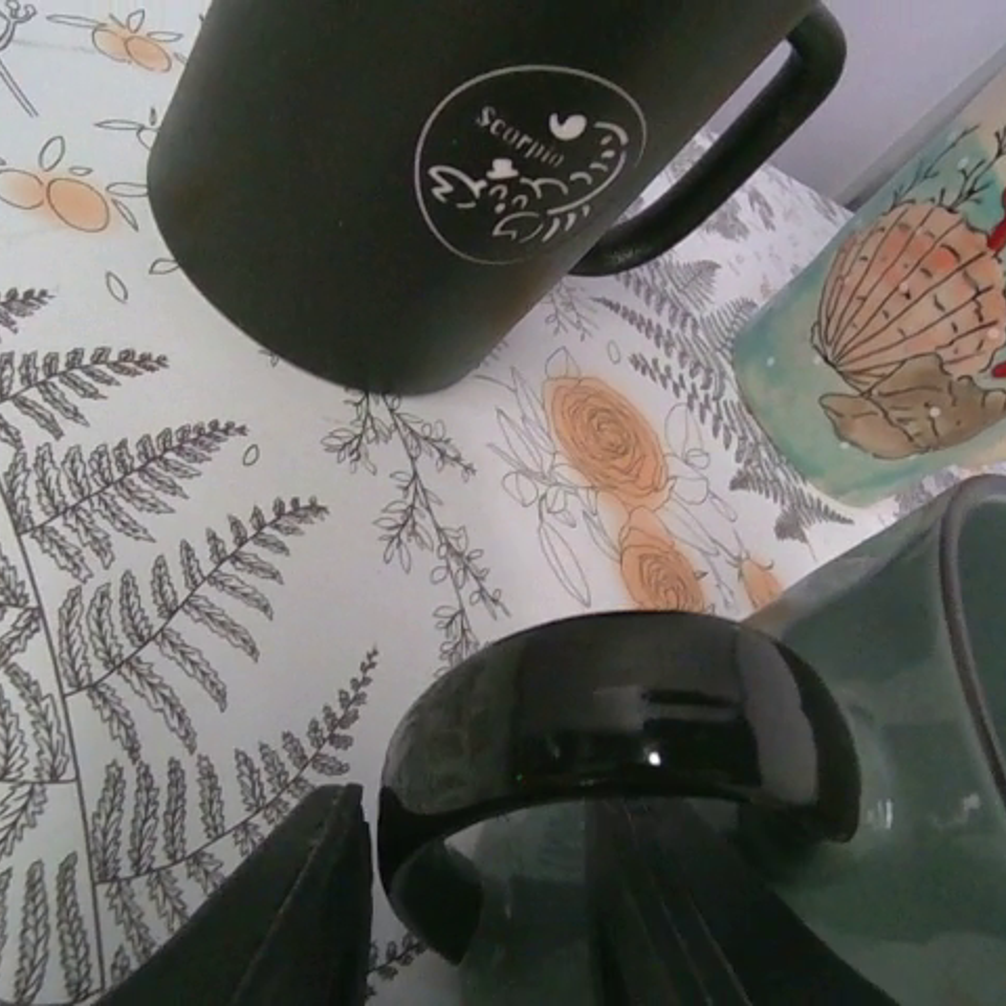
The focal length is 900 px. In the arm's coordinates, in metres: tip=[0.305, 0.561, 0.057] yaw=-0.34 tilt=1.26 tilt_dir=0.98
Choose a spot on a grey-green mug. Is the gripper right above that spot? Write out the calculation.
Grey-green mug: pixel (935, 786)
Going straight down, the gripper lands at: (497, 831)
Error right in the image ≈ 0.017 m
Error up in the image ≈ -0.005 m (measured in the arm's xy plane; from this camera angle, the point appears above the landing spot)
Image right, in the arm's axes = (cos(yaw), sin(yaw)) = (cos(-0.34), sin(-0.34)) = (0.943, -0.333)
Image up, in the arm's axes = (-sin(yaw), cos(yaw)) = (0.333, 0.943)
Move = error right * image right + error up * image up = 0.017 * (0.943, -0.333) + (-0.005) * (0.333, 0.943) = (0.014, -0.010) m
New position = tip + move = (0.305, 0.561) + (0.014, -0.010) = (0.319, 0.551) m
Length of the move = sqrt(0.014^2 + (-0.010)^2) = 0.017 m
Lined up (within 0.02 m)? 0.017 < 0.02, so yes
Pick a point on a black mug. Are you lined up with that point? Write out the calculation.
Black mug: pixel (411, 145)
Going straight down, the gripper lands at: (497, 831)
Error right in the image ≈ -0.028 m
Error up in the image ≈ 0.096 m
Image right, in the arm's axes = (cos(yaw), sin(yaw)) = (cos(-0.34), sin(-0.34)) = (0.943, -0.333)
Image up, in the arm's axes = (-sin(yaw), cos(yaw)) = (0.333, 0.943)
Move = error right * image right + error up * image up = -0.028 * (0.943, -0.333) + 0.096 * (0.333, 0.943) = (0.006, 0.100) m
New position = tip + move = (0.305, 0.561) + (0.006, 0.100) = (0.311, 0.661) m
Length of the move = sqrt(0.006^2 + 0.100^2) = 0.100 m
Lined up (within 0.02 m)? 0.100 >= 0.02, so no
